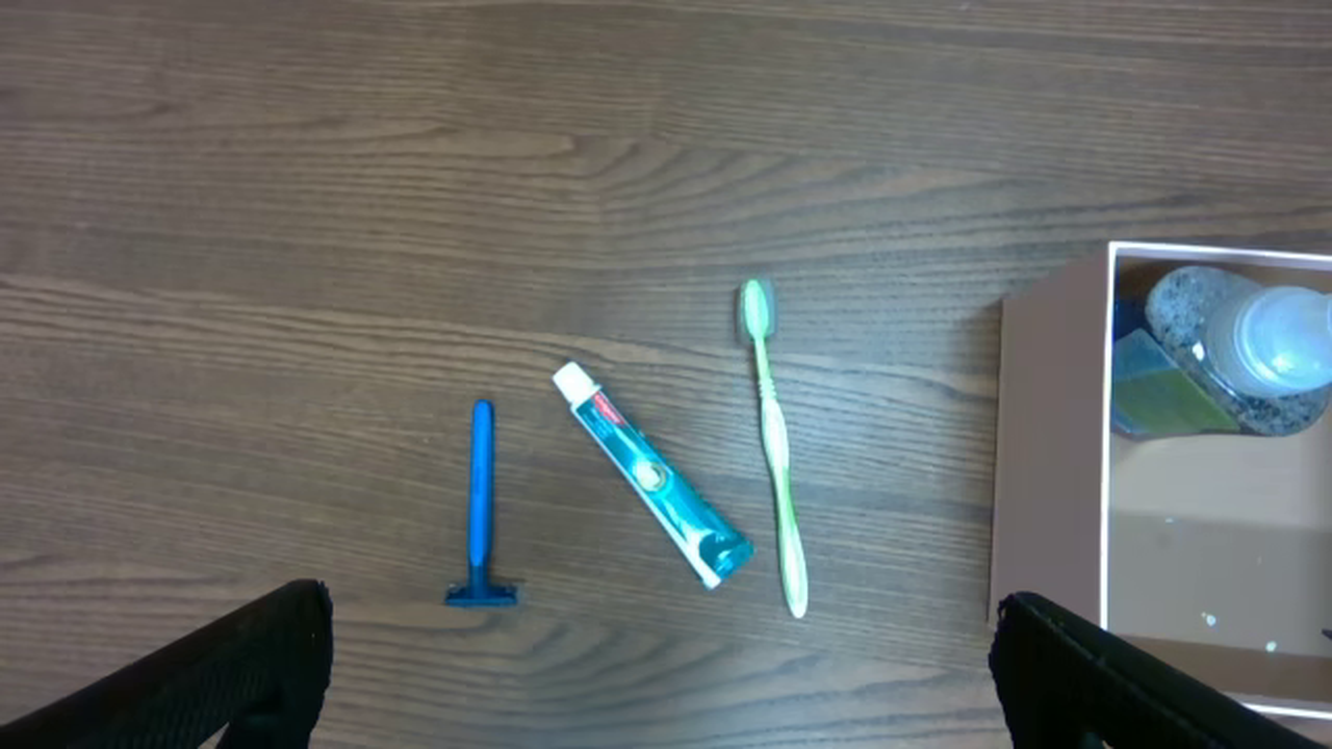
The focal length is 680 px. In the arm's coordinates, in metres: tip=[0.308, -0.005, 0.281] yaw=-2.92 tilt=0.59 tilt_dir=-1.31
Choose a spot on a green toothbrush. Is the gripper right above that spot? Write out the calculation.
Green toothbrush: pixel (756, 315)
Going straight down, the gripper lands at: (679, 507)
Offset right in the picture: about 0.042 m
Offset up in the picture: about 0.105 m
Picture right, in the arm's axes = (cos(yaw), sin(yaw)) = (cos(-2.92), sin(-2.92)) = (-0.976, -0.220)
Picture up, in the arm's axes = (-sin(yaw), cos(yaw)) = (0.220, -0.976)
Move = offset right * picture right + offset up * picture up = 0.042 * (-0.976, -0.220) + 0.105 * (0.220, -0.976) = (-0.018, -0.112) m
New position = tip + move = (0.308, -0.005) + (-0.018, -0.112) = (0.290, -0.117) m
Length of the move = sqrt((-0.018)^2 + (-0.112)^2) = 0.113 m
Lined up (within 0.02 m)? 0.113 >= 0.02, so no
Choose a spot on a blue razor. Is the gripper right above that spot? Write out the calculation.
Blue razor: pixel (479, 593)
Going straight down, the gripper lands at: (679, 507)
Offset right in the picture: about -0.109 m
Offset up in the picture: about -0.048 m
Picture right, in the arm's axes = (cos(yaw), sin(yaw)) = (cos(-2.92), sin(-2.92)) = (-0.976, -0.220)
Picture up, in the arm's axes = (-sin(yaw), cos(yaw)) = (0.220, -0.976)
Move = offset right * picture right + offset up * picture up = -0.109 * (-0.976, -0.220) + (-0.048) * (0.220, -0.976) = (0.096, 0.071) m
New position = tip + move = (0.308, -0.005) + (0.096, 0.071) = (0.404, 0.066) m
Length of the move = sqrt(0.096^2 + 0.071^2) = 0.119 m
Lined up (within 0.02 m)? 0.119 >= 0.02, so no
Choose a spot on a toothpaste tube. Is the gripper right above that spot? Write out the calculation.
Toothpaste tube: pixel (714, 548)
Going straight down, the gripper lands at: (679, 507)
Offset right in the picture: about 0.020 m
Offset up in the picture: about -0.022 m
Picture right, in the arm's axes = (cos(yaw), sin(yaw)) = (cos(-2.92), sin(-2.92)) = (-0.976, -0.220)
Picture up, in the arm's axes = (-sin(yaw), cos(yaw)) = (0.220, -0.976)
Move = offset right * picture right + offset up * picture up = 0.020 * (-0.976, -0.220) + (-0.022) * (0.220, -0.976) = (-0.024, 0.017) m
New position = tip + move = (0.308, -0.005) + (-0.024, 0.017) = (0.284, 0.012) m
Length of the move = sqrt((-0.024)^2 + 0.017^2) = 0.029 m
Lined up (within 0.02 m)? 0.029 >= 0.02, so no
